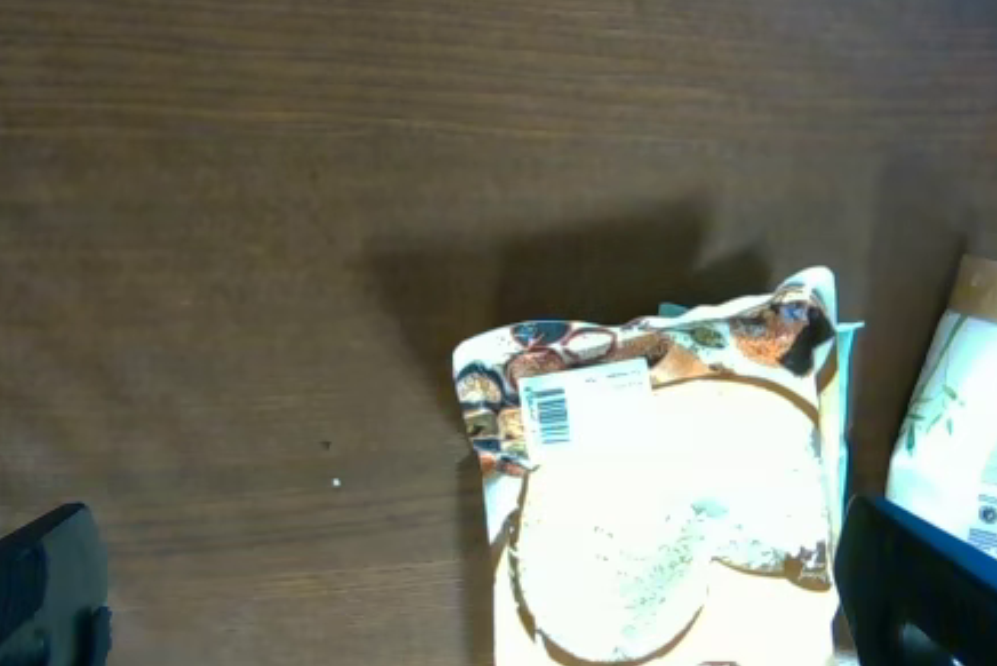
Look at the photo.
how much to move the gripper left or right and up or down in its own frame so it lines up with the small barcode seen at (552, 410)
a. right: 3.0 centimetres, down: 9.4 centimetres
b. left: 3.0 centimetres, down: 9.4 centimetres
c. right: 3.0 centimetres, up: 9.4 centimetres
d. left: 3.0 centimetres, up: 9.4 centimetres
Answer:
a. right: 3.0 centimetres, down: 9.4 centimetres
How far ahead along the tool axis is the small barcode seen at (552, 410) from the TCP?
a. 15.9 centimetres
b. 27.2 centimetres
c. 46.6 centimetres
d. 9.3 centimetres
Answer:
a. 15.9 centimetres
